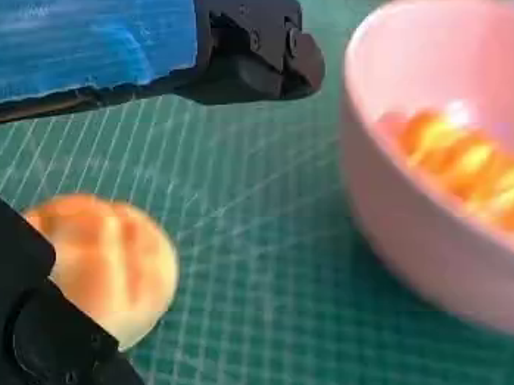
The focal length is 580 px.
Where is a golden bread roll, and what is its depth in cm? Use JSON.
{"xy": [117, 258], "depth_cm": 23.2}
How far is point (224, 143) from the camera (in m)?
0.35
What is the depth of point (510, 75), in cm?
34.0
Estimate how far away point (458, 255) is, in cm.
20.5
